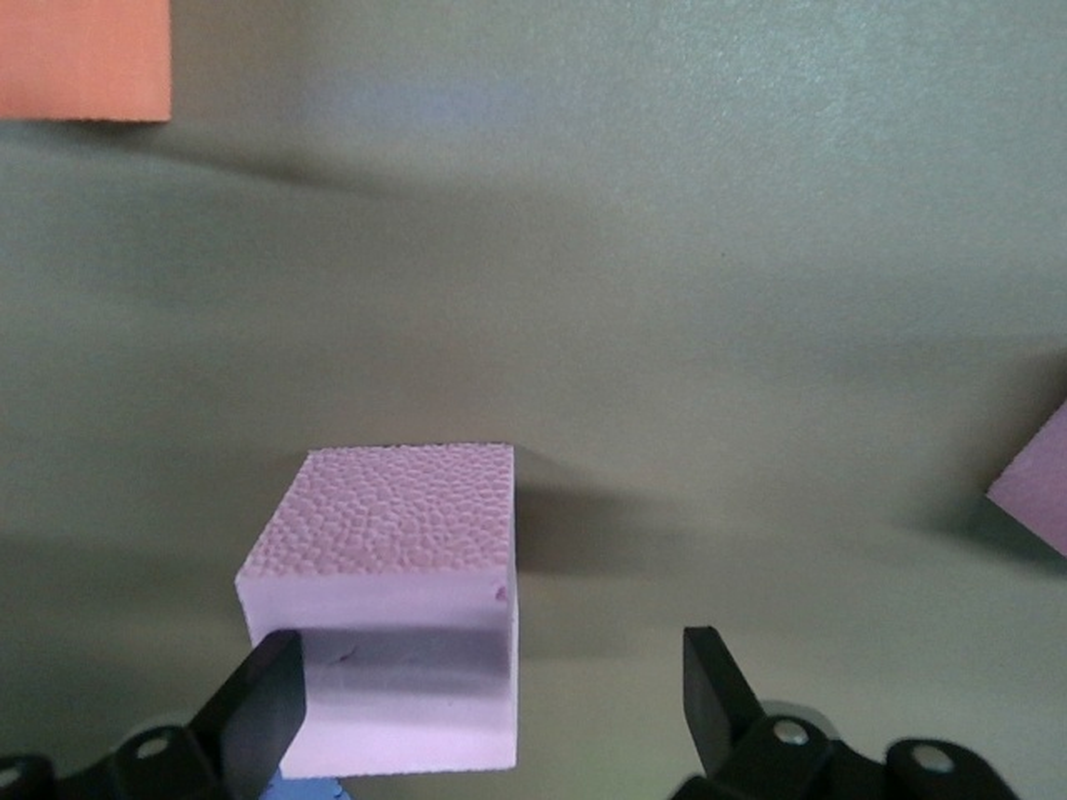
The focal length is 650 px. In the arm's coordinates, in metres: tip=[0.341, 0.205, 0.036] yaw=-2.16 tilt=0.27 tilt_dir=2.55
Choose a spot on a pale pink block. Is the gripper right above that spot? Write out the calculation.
Pale pink block: at (1031, 487)
Going straight down, the gripper lands at: (494, 637)
Gap right in the image ≈ 0.154 m
Gap up in the image ≈ 0.023 m
Image right, in the arm's axes = (cos(yaw), sin(yaw)) = (cos(-2.16), sin(-2.16)) = (-0.556, -0.831)
Image up, in the arm's axes = (-sin(yaw), cos(yaw)) = (0.831, -0.556)
Move = gap right × image right + gap up × image up = 0.154 × (-0.556, -0.831) + 0.023 × (0.831, -0.556) = (-0.067, -0.141) m
Goal = tip + move = (0.341, 0.205) + (-0.067, -0.141) = (0.274, 0.064) m
Length of the move = √((-0.067)² + (-0.141)²) = 0.156 m
Lined up (within 0.02 m)? 0.156 ≥ 0.02, so no
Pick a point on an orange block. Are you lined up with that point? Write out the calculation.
Orange block: at (79, 59)
Going straight down, the gripper lands at: (494, 637)
Gap right in the image ≈ -0.075 m
Gap up in the image ≈ 0.132 m
Image right, in the arm's axes = (cos(yaw), sin(yaw)) = (cos(-2.16), sin(-2.16)) = (-0.556, -0.831)
Image up, in the arm's axes = (-sin(yaw), cos(yaw)) = (0.831, -0.556)
Move = gap right × image right + gap up × image up = -0.075 × (-0.556, -0.831) + 0.132 × (0.831, -0.556) = (0.151, -0.011) m
Goal = tip + move = (0.341, 0.205) + (0.151, -0.011) = (0.492, 0.194) m
Length of the move = √(0.151² + (-0.011)²) = 0.151 m
Lined up (within 0.02 m)? 0.151 ≥ 0.02, so no
